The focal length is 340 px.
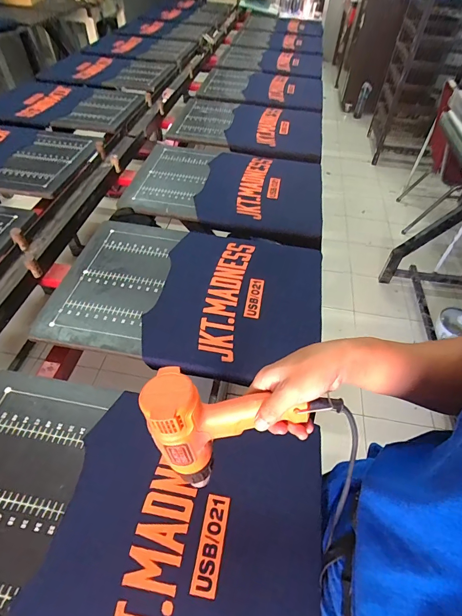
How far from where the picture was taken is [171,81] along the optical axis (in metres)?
1.822

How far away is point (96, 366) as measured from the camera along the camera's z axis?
660 millimetres

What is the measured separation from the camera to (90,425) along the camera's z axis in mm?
582

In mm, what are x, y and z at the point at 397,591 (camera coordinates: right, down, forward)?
(142, 241, 289)

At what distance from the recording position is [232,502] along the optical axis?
1.694ft

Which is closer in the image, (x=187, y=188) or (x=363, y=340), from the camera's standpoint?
(x=363, y=340)

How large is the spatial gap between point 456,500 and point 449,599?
2.90 inches

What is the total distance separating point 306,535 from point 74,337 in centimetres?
55.2

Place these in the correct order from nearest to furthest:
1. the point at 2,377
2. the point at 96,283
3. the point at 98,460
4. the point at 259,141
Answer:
the point at 98,460
the point at 2,377
the point at 96,283
the point at 259,141

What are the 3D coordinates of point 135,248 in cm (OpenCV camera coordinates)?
(-25.2, -15.6, 89.4)

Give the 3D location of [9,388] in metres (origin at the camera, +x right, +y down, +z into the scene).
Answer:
(-0.401, 0.146, 0.613)

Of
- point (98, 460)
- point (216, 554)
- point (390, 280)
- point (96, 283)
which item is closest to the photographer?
point (216, 554)

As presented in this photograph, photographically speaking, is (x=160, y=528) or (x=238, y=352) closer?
(x=160, y=528)

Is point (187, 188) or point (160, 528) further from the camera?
point (187, 188)

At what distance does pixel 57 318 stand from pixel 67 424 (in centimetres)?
24.3

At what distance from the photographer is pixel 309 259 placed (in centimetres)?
91.3

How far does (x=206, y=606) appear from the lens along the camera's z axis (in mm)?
441

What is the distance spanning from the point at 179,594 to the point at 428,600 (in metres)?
0.323

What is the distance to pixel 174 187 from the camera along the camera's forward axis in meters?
1.112

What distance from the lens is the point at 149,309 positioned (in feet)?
2.480

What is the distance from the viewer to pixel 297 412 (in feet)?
1.223

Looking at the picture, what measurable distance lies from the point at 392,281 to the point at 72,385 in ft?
6.768

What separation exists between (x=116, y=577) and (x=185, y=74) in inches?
83.02
